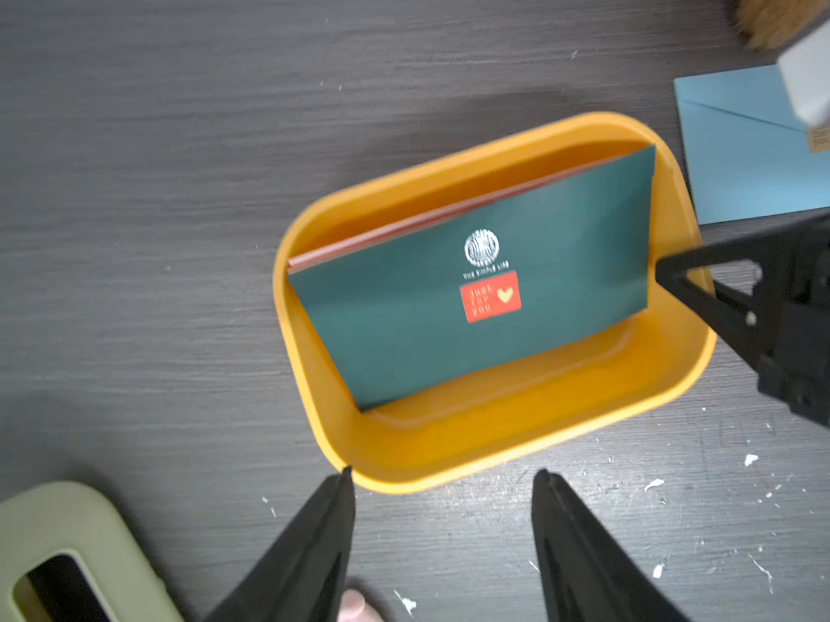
What would the yellow box at (x=512, y=409) measure tip to tip? Tell me briefly.
The estimate for the length of the yellow box at (x=512, y=409) is 0.231 m.
The yellow box at (x=512, y=409) width? Tell me briefly.
Width-wise, the yellow box at (x=512, y=409) comes in at 0.159 m.
Tell me the distance from the viewpoint to the yellow box at (x=512, y=409). Tell me briefly.
Looking through the camera, the yellow box at (x=512, y=409) is about 0.231 m away.
